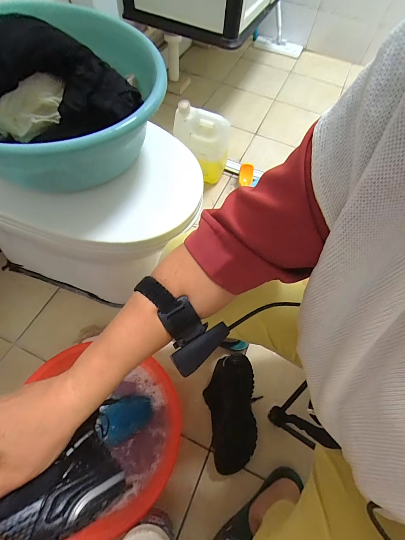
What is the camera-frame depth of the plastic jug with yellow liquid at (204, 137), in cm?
99.1
